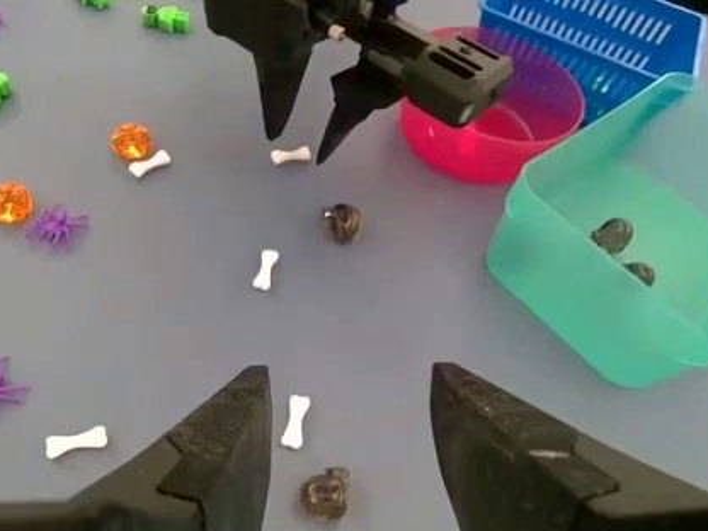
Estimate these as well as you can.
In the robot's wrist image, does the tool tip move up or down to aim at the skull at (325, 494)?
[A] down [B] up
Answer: [A]
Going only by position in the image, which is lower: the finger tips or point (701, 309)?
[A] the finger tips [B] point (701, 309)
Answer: [A]
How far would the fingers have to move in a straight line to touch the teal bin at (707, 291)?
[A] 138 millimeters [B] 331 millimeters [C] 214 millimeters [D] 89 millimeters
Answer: [B]
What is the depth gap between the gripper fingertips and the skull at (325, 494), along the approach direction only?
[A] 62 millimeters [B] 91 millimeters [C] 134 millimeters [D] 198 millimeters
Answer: [B]
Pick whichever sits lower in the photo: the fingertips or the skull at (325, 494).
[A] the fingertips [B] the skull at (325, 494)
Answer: [B]
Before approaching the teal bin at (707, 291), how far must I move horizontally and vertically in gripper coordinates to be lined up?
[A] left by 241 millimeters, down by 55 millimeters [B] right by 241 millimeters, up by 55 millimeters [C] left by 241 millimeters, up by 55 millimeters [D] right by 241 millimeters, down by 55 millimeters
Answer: [D]
